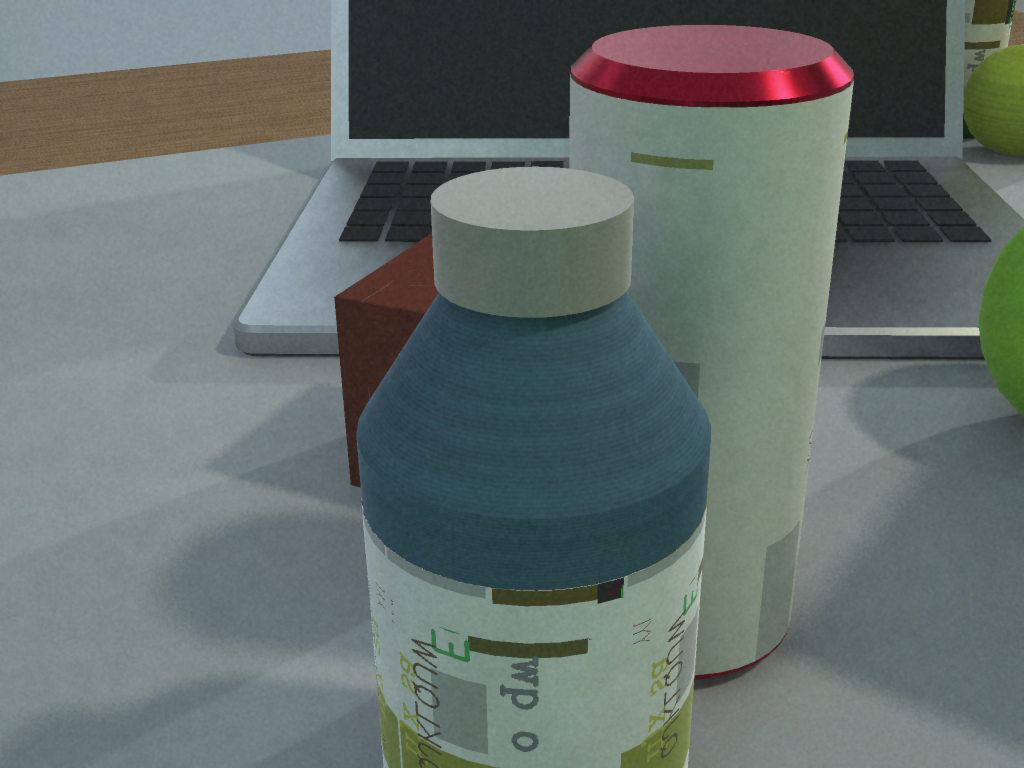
Query: Which one is closer up, the can at (x=730, y=274) or the bottle at (x=534, y=495)?
Options: the can | the bottle
Result: the bottle
Query: Where along the depth axis is the spot at (x=567, y=68), counting from the camera?
Options: 587 mm | 160 mm | 83 mm | 306 mm
Result: 587 mm
Query: How far is the spot at (x=892, y=147) from the can at (x=730, y=274)?
Options: 198 mm | 407 mm
Result: 407 mm
